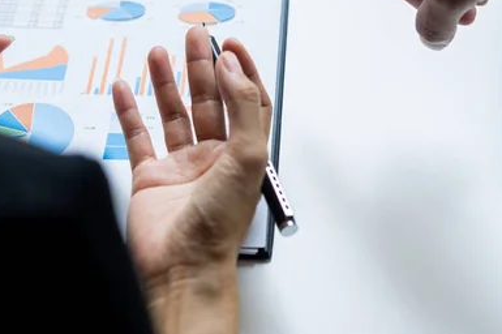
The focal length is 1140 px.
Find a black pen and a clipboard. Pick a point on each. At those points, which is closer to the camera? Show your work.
Black pen: at (270, 183), depth: about 64.5 cm
Clipboard: at (115, 16), depth: about 76.3 cm
Depths: 64.5 < 76.3
Closer to the camera: black pen
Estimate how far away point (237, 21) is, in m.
0.752
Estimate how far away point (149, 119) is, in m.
0.709
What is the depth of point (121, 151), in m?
0.700
